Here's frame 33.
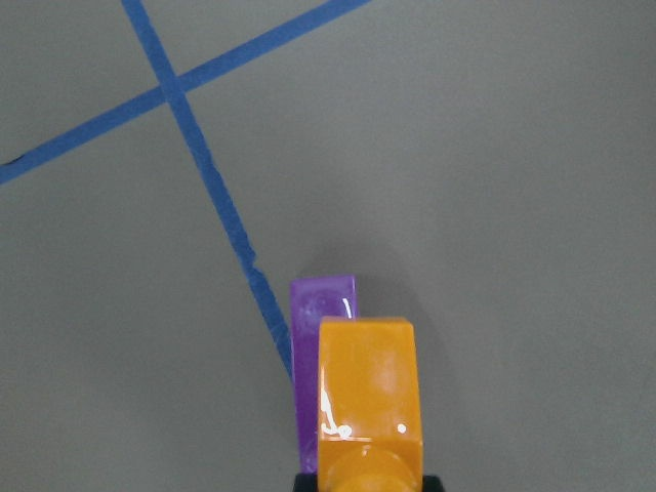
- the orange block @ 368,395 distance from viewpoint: 147 mm
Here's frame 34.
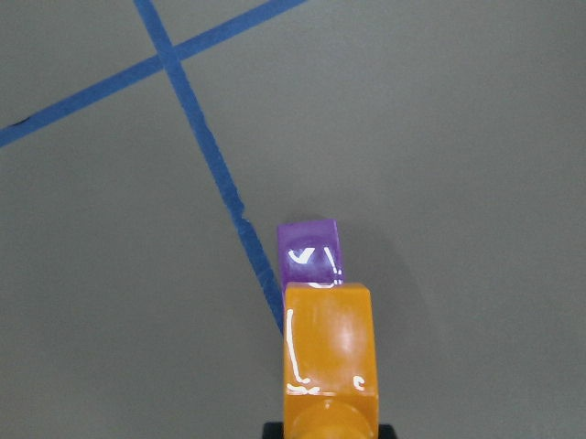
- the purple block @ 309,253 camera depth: 215 mm
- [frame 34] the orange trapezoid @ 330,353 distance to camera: 149 mm
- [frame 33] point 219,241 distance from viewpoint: 246 mm
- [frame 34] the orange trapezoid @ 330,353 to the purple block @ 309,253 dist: 72 mm
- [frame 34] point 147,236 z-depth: 241 mm
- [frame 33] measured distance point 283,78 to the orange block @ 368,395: 168 mm
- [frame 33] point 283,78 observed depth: 244 mm
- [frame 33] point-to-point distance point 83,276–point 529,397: 236 mm
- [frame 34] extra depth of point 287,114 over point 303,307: 83 mm
